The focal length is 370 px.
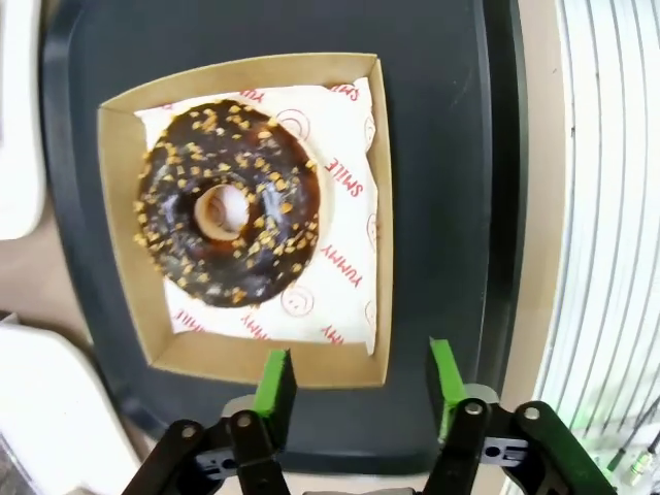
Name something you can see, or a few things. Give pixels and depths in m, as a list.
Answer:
- flat black plastic tray [433, 124]: 0.161 m

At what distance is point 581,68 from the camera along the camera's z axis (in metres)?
0.236

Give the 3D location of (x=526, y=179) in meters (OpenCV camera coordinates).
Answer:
(0.092, -0.042, 0.162)

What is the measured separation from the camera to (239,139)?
14.9 centimetres

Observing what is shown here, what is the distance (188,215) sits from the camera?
0.544 ft

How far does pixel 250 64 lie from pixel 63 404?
32.9 centimetres

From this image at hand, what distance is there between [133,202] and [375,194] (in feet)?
0.425

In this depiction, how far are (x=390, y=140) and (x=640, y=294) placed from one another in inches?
12.64

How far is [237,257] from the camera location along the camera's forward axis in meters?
0.166

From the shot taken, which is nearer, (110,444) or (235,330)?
(235,330)

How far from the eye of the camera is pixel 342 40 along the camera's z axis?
6.01 inches

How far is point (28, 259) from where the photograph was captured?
0.227 metres

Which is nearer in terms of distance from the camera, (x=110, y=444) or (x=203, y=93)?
(x=203, y=93)

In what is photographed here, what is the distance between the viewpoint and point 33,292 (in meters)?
0.237

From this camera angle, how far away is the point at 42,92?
163 mm

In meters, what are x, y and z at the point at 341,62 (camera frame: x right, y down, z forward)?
(0.002, -0.091, 0.148)

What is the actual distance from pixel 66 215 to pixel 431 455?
0.949 ft
